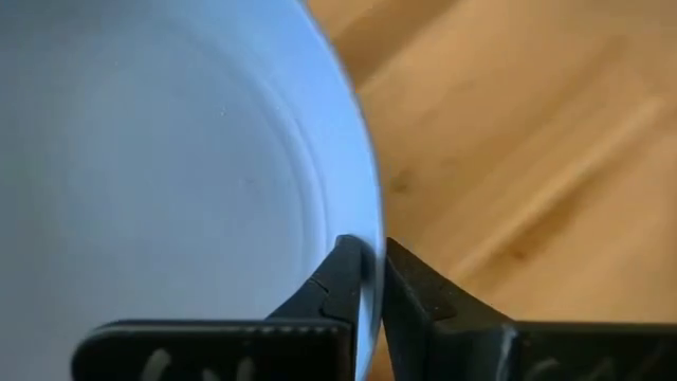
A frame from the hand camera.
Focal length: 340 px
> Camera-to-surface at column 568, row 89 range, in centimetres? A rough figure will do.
The distance from the camera to the surface at column 568, row 89 is 14 cm.
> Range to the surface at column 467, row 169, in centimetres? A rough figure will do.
From the look of it, the surface at column 467, row 169 is 14 cm from the camera.
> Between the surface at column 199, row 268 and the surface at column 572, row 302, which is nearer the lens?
Comparing the surface at column 572, row 302 with the surface at column 199, row 268, the nearer to the camera is the surface at column 199, row 268.
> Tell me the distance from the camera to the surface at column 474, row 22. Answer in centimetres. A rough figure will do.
The surface at column 474, row 22 sits 13 cm from the camera.
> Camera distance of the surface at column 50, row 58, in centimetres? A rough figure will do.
The surface at column 50, row 58 has a depth from the camera of 11 cm.
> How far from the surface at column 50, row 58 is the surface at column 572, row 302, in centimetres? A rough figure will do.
The segment joining the surface at column 572, row 302 and the surface at column 50, row 58 has a length of 24 cm.
